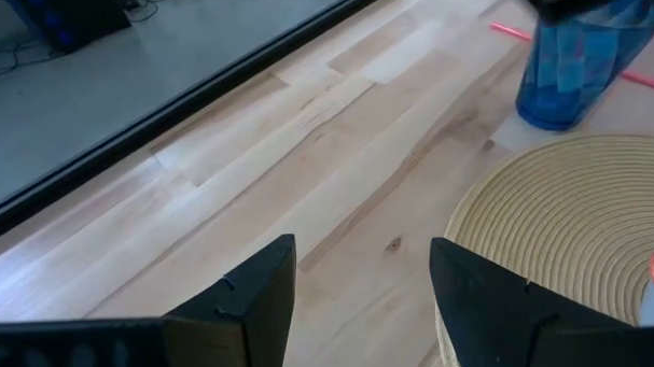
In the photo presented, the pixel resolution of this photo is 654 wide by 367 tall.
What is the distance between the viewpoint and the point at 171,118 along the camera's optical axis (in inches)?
15.71

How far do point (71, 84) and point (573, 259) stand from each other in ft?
8.138

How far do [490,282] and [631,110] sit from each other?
0.406m

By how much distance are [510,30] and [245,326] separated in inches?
20.54

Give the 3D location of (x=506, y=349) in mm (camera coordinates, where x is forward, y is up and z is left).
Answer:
(66, -32, -35)

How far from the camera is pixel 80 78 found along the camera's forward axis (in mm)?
2051

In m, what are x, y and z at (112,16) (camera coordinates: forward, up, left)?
(2.274, 1.072, 1.376)

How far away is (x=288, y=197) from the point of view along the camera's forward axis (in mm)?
328

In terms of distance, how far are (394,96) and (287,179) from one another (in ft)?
0.527

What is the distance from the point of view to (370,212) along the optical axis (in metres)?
0.310

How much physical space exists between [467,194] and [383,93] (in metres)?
0.162

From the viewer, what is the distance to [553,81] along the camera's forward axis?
1.016 ft

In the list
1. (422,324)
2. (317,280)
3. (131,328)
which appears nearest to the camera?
(131,328)

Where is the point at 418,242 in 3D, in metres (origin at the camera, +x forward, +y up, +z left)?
(0.288, -0.049, -0.076)

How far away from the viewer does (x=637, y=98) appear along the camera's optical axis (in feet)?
1.181

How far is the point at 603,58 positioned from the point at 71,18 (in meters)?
2.726

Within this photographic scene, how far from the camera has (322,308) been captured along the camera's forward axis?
0.863 feet

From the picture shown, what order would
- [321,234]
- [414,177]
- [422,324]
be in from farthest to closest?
[414,177], [321,234], [422,324]

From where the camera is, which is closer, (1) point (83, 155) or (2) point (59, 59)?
(1) point (83, 155)

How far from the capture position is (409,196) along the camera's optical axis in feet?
1.036

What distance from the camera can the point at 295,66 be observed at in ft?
1.476

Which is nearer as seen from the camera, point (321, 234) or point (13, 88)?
point (321, 234)
